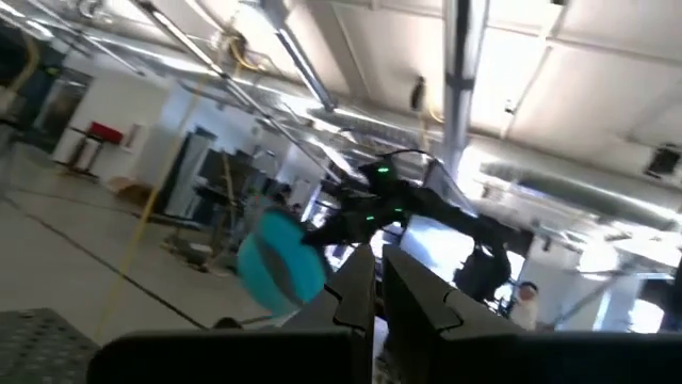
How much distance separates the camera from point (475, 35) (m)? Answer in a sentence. Point (475, 35) is at a depth of 1.78 metres.
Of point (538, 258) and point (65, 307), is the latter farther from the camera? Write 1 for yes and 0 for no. 0
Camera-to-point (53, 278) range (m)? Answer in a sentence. From where the picture was taken, point (53, 278) is about 2.51 metres away.
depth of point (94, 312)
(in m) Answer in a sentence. From the look of it, point (94, 312) is 2.34 metres from the camera.
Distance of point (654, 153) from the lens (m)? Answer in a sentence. The camera sees point (654, 153) at a depth of 3.15 metres.
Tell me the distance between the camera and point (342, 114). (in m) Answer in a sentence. Point (342, 114) has a depth from the camera of 4.79 metres.
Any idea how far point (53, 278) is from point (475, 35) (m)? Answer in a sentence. A string stretched from point (53, 278) to point (475, 35) would measure 3.25 metres.
